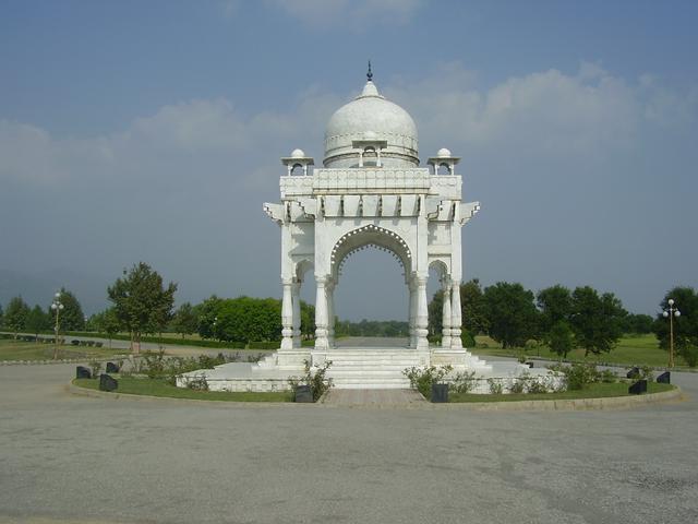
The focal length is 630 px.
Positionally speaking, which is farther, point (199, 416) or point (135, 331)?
point (135, 331)

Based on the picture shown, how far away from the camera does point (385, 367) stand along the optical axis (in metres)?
22.1

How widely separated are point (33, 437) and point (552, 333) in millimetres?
37418

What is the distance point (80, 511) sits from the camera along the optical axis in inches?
274

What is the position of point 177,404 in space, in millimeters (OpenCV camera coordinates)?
(-4392, 3639, 16219)

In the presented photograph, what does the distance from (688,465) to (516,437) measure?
2.97m

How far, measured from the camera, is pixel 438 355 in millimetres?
23609

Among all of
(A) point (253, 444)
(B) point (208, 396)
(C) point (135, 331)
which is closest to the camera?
(A) point (253, 444)

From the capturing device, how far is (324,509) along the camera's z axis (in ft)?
23.0

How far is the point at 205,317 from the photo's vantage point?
7306 centimetres

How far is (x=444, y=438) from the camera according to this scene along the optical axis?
11359mm

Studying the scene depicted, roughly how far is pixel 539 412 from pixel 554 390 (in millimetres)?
4044

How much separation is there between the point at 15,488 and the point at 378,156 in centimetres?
1929

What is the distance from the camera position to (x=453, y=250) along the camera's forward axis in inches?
1029

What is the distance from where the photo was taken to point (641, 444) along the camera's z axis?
10812mm

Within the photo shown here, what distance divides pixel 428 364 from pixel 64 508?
16.2 m

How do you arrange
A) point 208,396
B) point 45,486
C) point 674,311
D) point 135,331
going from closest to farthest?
point 45,486 → point 208,396 → point 674,311 → point 135,331

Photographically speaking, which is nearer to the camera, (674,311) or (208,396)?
(208,396)

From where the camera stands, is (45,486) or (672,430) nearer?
(45,486)

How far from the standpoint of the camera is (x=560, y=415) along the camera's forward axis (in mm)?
14648

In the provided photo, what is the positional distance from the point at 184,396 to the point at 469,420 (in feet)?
25.2

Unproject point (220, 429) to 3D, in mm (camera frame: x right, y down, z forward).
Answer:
(-2463, 3218, 12195)

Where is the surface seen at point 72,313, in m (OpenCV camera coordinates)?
(-33.99, 6.37, 78.00)
